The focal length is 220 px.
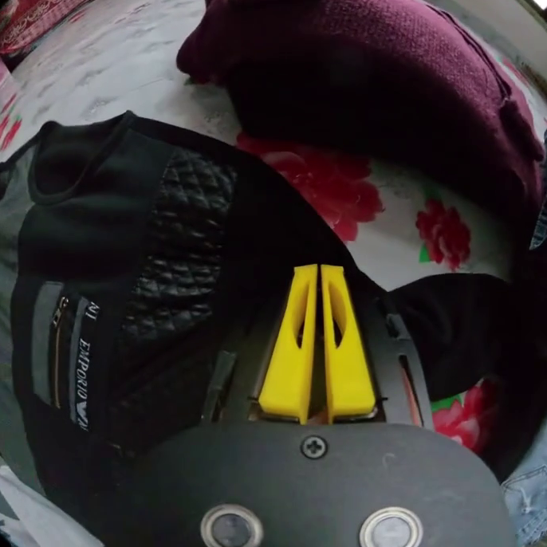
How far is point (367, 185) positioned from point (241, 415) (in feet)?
0.590

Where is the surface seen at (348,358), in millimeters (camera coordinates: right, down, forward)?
(24, 28, 68)

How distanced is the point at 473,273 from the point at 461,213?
0.213ft

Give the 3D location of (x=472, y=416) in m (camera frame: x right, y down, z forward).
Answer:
(0.200, 0.151, 0.142)

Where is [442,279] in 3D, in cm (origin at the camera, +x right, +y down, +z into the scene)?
(13.8, 0.5, 15.0)

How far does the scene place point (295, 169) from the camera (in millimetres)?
165

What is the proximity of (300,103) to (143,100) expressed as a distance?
0.165 meters

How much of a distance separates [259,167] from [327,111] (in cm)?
7.3

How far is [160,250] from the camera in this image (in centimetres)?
14.6

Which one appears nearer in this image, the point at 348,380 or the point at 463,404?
the point at 348,380

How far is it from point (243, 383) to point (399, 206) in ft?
0.582

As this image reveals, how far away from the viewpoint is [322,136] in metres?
0.162

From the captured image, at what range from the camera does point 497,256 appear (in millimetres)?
166

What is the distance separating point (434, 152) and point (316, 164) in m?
0.109

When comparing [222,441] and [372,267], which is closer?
[222,441]

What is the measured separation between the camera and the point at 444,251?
162mm

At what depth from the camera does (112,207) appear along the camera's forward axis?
142 mm

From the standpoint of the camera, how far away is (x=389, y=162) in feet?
0.559

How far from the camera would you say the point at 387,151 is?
161 millimetres

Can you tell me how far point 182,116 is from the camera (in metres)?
0.169
